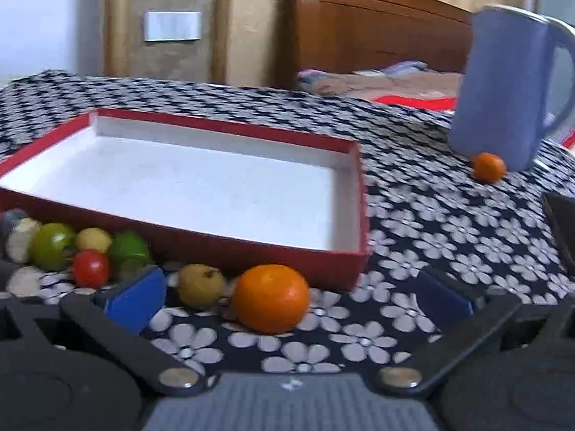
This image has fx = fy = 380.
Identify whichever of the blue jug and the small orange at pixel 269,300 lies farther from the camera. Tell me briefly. It's the blue jug.
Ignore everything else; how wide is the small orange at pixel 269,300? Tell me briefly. 42 millimeters or so.
